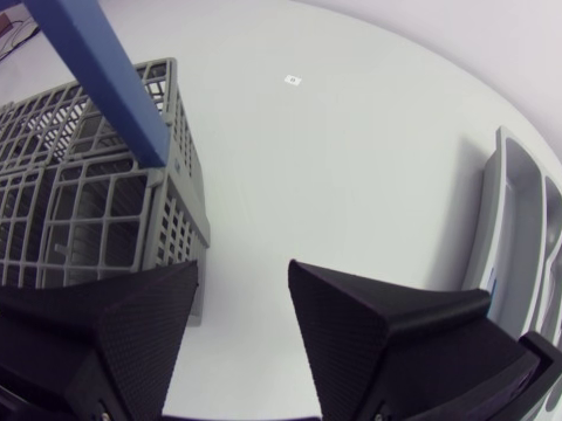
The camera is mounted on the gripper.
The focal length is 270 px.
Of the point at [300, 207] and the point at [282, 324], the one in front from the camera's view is the point at [282, 324].
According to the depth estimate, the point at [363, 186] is 24.2 cm from the camera.
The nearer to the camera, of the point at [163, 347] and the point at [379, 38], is the point at [163, 347].
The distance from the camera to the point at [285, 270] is 20.6 cm.
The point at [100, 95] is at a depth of 7.0 cm.
